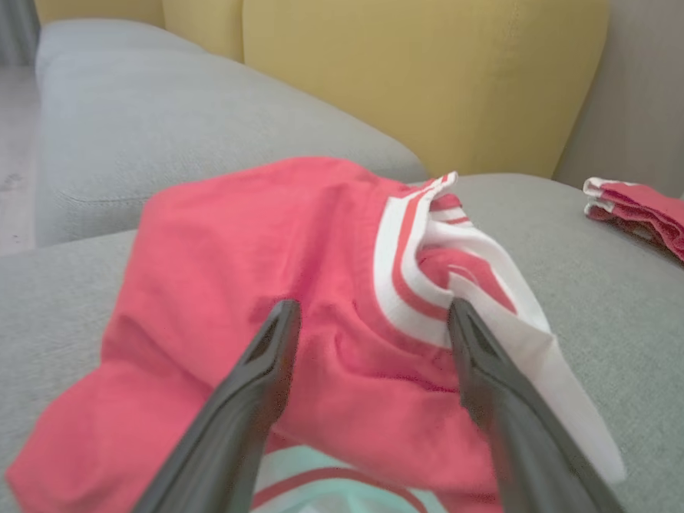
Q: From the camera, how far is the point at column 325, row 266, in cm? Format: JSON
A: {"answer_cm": 13.2}
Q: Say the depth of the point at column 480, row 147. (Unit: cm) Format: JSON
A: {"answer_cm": 65.7}
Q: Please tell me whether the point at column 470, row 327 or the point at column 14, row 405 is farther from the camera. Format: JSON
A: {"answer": "point at column 14, row 405"}
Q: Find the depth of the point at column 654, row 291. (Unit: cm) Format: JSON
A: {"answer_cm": 28.1}
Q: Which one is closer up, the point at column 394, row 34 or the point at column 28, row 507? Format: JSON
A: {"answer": "point at column 28, row 507"}
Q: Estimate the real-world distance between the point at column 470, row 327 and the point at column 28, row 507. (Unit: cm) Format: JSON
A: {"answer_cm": 14.6}
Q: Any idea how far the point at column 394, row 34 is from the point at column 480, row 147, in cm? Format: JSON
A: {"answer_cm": 29.2}
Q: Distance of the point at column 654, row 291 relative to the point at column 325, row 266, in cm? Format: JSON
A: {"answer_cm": 30.2}
